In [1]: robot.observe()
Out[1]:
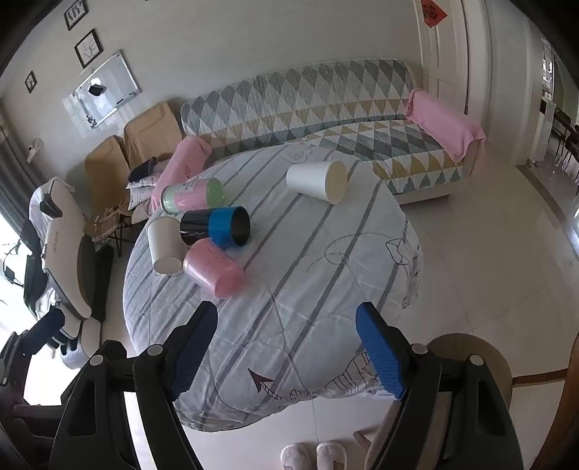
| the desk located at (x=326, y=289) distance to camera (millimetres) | 276 |
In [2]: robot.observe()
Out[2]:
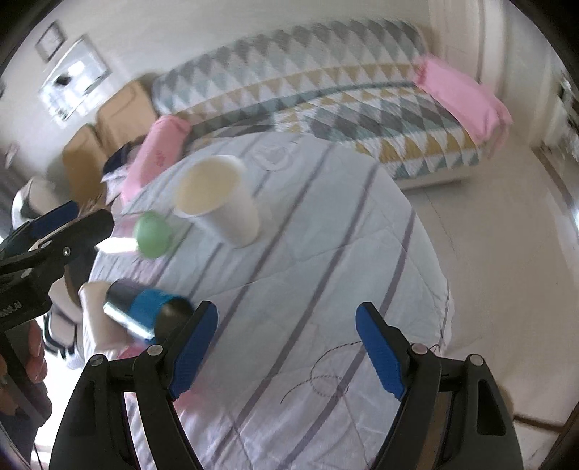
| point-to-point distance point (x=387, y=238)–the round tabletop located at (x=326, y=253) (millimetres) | 64 |
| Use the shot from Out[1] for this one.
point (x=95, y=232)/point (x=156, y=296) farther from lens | point (x=95, y=232) |
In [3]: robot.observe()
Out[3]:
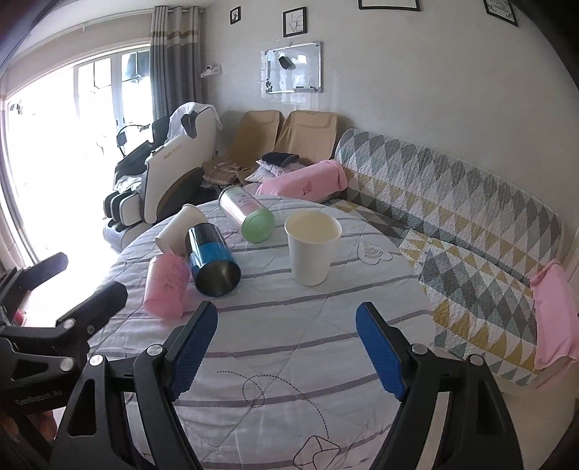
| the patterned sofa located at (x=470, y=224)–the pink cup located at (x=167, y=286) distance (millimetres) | 1299 |
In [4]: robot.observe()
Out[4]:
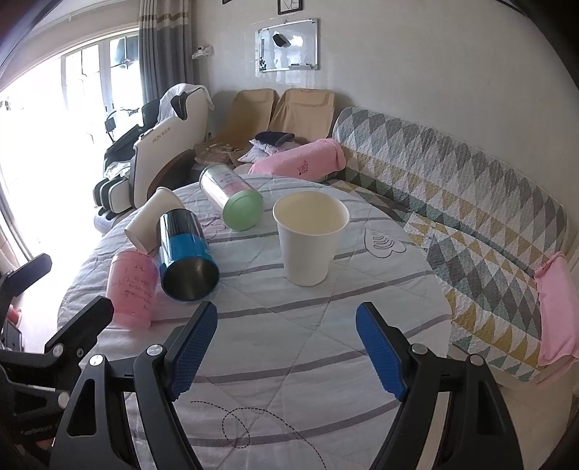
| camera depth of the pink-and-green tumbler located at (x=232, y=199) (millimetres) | 292 |
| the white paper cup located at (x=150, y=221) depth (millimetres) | 269 |
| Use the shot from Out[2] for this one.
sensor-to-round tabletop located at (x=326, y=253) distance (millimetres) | 217 |
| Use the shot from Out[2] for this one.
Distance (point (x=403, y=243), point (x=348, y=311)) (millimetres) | 87 |
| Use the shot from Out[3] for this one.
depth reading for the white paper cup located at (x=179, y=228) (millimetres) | 345 |
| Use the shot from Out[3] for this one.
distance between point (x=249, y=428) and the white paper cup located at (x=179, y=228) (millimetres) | 313 |
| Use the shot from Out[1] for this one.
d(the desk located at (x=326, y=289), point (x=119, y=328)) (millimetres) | 1610 |
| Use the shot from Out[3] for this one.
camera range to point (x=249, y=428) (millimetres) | 155 |
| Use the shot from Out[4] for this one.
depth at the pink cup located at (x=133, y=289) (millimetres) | 179 |
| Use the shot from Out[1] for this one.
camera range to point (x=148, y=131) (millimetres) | 1244 |
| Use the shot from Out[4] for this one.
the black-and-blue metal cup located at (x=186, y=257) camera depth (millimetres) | 199 |
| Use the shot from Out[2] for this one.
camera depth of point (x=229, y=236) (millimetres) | 218 |
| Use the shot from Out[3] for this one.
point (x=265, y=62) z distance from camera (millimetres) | 1464 |
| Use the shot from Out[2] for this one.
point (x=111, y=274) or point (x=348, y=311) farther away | point (x=111, y=274) |
